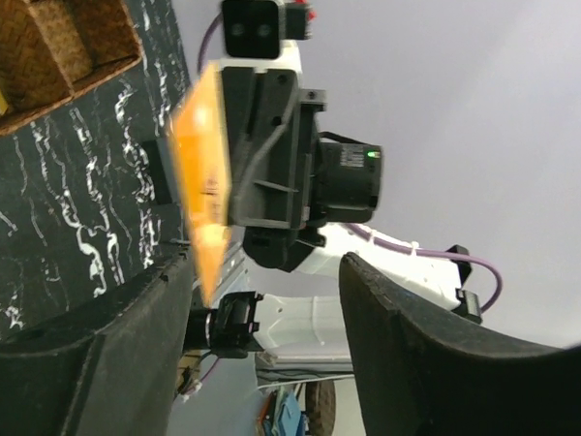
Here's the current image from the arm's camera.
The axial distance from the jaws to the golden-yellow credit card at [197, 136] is 2.9 cm.
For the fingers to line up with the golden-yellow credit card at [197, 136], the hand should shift 2.3 cm left.
